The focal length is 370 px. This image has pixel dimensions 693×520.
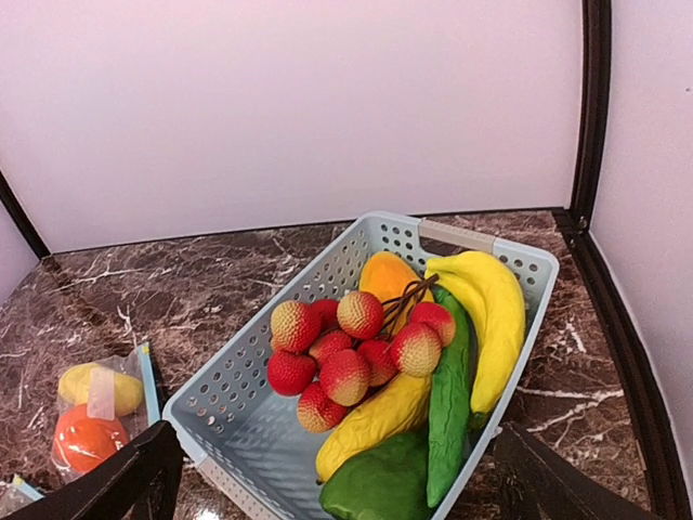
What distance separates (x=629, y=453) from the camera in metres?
0.21

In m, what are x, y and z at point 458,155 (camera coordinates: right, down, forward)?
(0.171, -0.147, 0.486)

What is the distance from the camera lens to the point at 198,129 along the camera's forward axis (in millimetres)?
521

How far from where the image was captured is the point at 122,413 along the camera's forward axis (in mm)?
314

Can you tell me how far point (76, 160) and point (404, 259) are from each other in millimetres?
650

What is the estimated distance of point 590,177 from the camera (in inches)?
16.99

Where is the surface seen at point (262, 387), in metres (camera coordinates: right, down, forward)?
(-0.069, 0.118, 0.329)

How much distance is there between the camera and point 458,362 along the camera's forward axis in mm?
272

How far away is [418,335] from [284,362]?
104mm

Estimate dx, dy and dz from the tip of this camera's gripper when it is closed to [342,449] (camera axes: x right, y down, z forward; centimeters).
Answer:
(0.4, 8.2, 14.8)

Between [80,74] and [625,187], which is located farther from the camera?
[80,74]

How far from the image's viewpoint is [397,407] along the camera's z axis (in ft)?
0.84

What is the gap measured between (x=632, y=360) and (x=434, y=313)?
23.5 centimetres

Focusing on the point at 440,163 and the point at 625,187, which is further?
the point at 440,163

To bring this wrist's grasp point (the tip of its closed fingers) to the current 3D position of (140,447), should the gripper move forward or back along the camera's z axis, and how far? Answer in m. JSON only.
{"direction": "back", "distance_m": 0.019}

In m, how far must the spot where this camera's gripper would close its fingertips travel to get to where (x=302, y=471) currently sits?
0.22

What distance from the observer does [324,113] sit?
48.1 centimetres

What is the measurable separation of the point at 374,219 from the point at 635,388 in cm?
32.4

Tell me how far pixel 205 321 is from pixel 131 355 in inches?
4.30

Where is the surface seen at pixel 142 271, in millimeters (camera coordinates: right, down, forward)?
(-329, 17, 572)

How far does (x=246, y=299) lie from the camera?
0.46 m

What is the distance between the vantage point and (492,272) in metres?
0.30

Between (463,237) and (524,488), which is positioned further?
(463,237)

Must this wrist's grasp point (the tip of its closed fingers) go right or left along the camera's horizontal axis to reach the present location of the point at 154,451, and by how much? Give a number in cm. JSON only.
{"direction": "left", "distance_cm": 4.7}

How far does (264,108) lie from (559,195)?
0.46m

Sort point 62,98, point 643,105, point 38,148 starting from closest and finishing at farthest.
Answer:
point 643,105 < point 62,98 < point 38,148

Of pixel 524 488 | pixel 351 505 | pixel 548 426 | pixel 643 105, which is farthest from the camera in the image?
pixel 643 105
